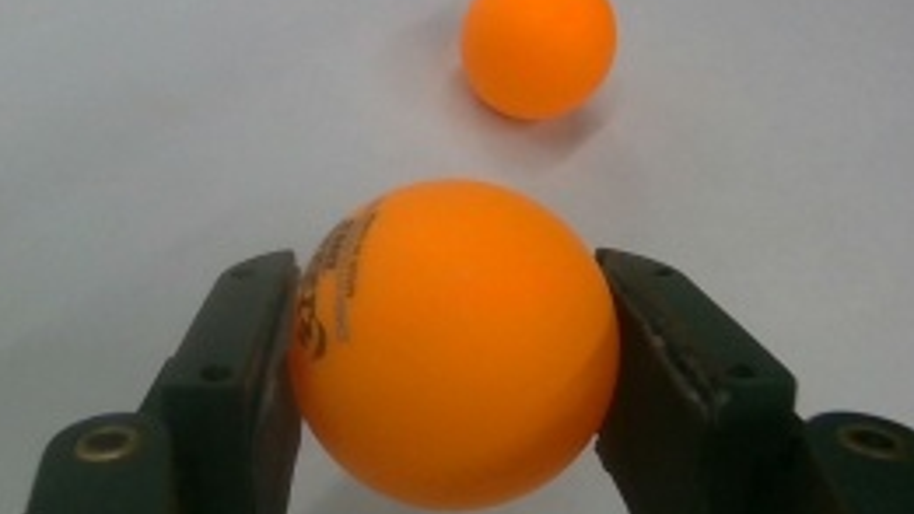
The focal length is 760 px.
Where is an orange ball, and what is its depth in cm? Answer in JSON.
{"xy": [457, 326], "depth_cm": 7.1}
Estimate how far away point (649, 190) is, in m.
0.204
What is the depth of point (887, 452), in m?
0.065
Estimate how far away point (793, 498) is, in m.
0.064
